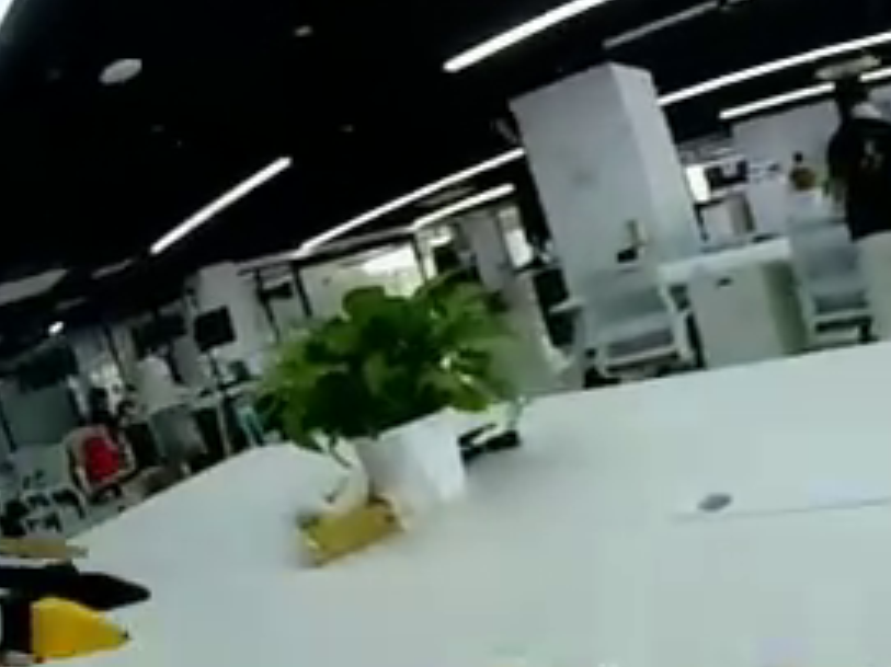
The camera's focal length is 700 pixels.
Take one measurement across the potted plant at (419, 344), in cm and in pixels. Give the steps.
Physical span ≈ 29.8 cm
Endpoints: (348, 457), (459, 282)
Span in pixels = √((459 − 348)² + (457 − 282)²) = 207 px
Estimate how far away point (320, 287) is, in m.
5.875
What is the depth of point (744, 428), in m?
0.905
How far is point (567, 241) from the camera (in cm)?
612.9
